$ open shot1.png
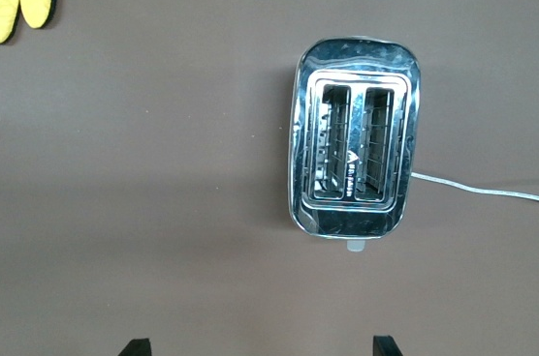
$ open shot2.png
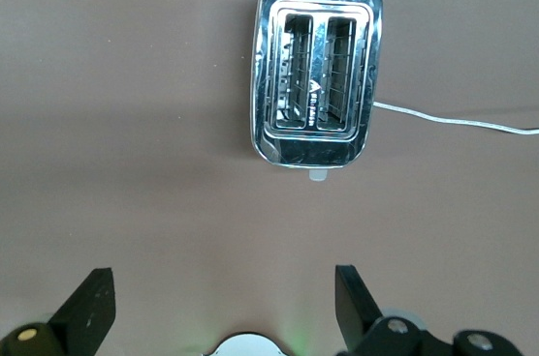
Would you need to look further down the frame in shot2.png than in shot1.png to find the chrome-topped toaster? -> No.
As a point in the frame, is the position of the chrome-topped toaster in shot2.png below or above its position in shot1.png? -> Above.
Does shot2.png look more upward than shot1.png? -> No.
